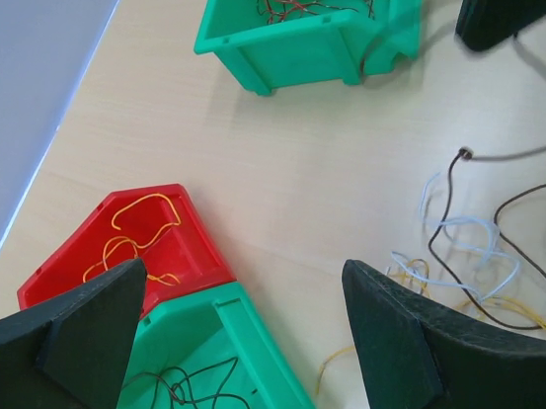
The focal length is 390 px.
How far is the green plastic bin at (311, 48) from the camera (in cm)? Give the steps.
True size ~ 18.3 cm
Edge pixels: (197, 38), (420, 38)
Apparent size = 420 - 197 = 223 px
Depth = focal length * true size / apparent size = 390 * 18.3 / 223 = 32.0 cm
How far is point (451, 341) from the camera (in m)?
0.071
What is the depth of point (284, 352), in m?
0.302
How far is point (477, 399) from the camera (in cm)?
6.0
